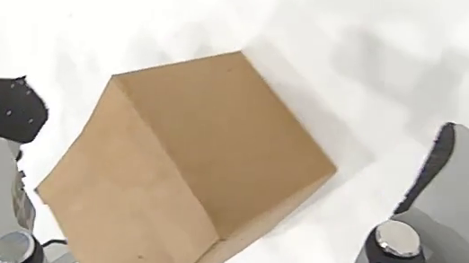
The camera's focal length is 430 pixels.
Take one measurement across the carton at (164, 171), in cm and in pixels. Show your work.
Actual size ≈ 12.5 cm
Endpoints: (66, 236), (280, 96)
Apparent size = √((280 − 66)² + (236 − 96)²) = 256 px
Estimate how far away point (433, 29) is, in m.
0.156
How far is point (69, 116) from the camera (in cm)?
42.0
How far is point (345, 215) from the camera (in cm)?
20.8
